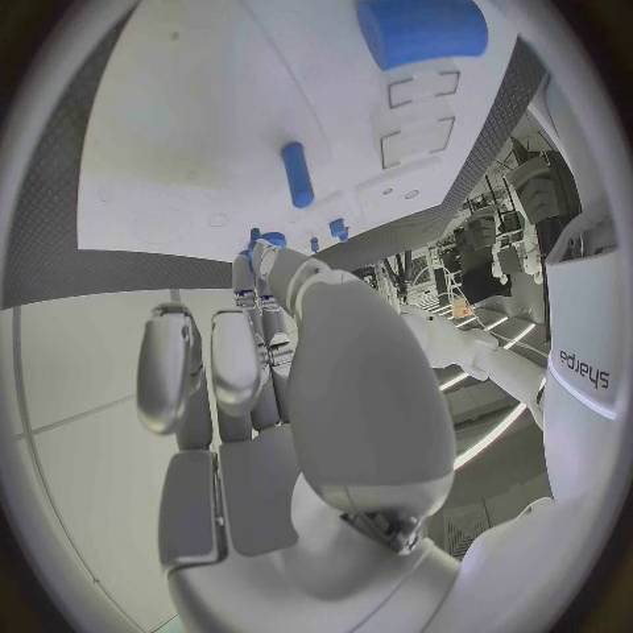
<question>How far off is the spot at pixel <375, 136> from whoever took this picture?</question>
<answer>around 0.112m</answer>
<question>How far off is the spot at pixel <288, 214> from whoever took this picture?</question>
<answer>around 0.211m</answer>
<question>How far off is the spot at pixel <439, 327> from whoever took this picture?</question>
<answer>around 0.359m</answer>
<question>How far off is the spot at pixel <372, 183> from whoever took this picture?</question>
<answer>around 0.182m</answer>
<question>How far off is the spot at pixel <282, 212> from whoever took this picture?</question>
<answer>around 0.204m</answer>
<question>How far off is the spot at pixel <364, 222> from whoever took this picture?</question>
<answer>around 0.279m</answer>
